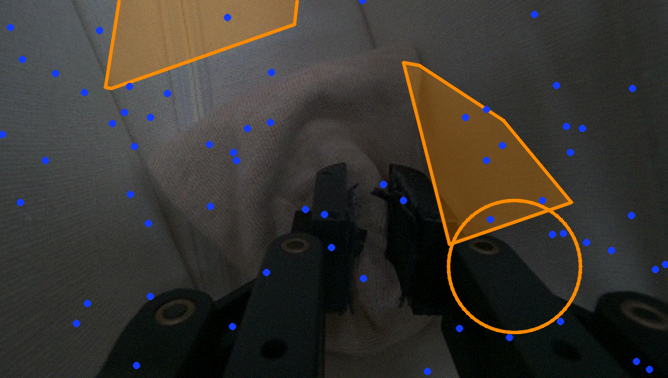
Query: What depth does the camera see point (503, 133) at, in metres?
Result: 0.073 m
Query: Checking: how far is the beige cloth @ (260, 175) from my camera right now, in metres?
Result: 0.091 m
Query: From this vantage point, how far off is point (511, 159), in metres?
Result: 0.073 m
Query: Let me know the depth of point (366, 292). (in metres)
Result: 0.093 m
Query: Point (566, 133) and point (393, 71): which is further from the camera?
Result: point (393, 71)
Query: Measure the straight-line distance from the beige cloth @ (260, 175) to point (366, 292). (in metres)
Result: 0.042 m
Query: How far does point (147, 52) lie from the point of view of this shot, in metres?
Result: 0.116 m
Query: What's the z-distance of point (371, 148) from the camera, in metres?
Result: 0.103 m
